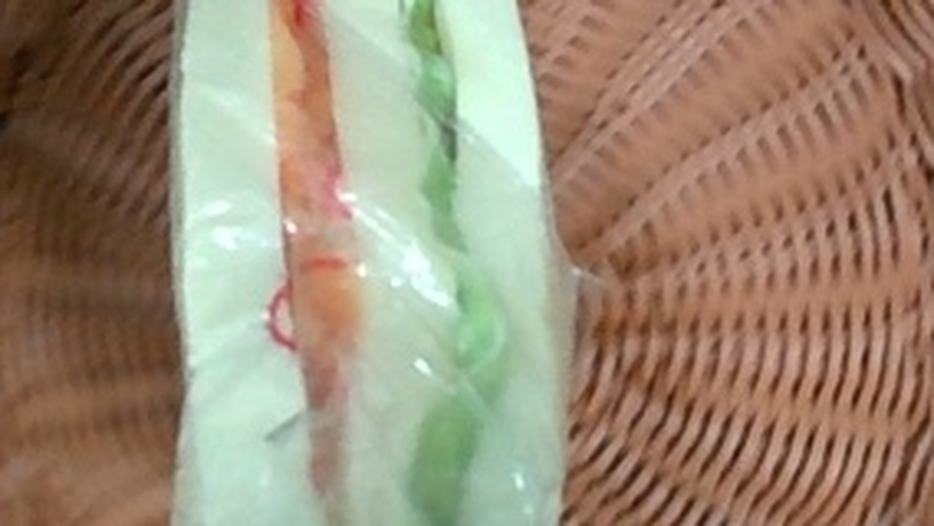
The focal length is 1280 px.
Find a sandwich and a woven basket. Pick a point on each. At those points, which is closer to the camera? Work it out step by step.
Sandwich: pixel (363, 248), depth ≈ 13.5 cm
Woven basket: pixel (860, 133), depth ≈ 27.4 cm
Depths: 13.5 < 27.4
Closer: sandwich
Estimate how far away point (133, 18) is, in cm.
28.1
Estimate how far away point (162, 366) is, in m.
0.29
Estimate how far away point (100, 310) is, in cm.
29.2
